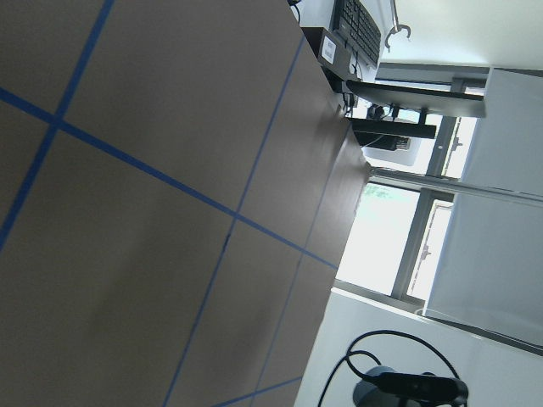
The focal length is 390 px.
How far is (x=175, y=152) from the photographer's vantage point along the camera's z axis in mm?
558

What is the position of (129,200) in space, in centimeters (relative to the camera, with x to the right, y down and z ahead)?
(-18.3, -0.6, 50.7)

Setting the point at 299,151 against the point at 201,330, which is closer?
the point at 201,330

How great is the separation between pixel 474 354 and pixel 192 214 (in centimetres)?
214.9

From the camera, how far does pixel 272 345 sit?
3.373 ft

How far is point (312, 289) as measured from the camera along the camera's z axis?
1201 mm

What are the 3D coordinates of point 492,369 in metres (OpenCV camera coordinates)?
(1.195, 0.888, 2.121)

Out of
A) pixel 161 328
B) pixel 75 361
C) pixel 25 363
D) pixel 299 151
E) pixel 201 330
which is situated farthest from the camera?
pixel 299 151

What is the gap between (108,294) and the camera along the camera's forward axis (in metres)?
0.512

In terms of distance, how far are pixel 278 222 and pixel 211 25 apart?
0.457 m

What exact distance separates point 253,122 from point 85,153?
13.32 inches

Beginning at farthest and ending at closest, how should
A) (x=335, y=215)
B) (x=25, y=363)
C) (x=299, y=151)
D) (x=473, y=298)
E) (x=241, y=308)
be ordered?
(x=473, y=298), (x=335, y=215), (x=299, y=151), (x=241, y=308), (x=25, y=363)

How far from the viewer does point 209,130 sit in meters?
0.611

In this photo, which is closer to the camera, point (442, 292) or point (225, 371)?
point (225, 371)

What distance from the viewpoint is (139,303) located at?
56.6 cm

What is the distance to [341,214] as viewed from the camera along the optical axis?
4.178ft

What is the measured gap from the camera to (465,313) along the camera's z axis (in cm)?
228.6

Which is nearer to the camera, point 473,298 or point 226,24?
point 226,24

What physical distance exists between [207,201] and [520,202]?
106.4 centimetres

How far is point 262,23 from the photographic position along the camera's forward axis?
0.667 meters

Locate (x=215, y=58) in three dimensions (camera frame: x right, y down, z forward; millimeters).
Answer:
(-83, -219, 587)

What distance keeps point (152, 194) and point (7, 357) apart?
245 millimetres

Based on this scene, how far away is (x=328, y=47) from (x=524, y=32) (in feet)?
5.881
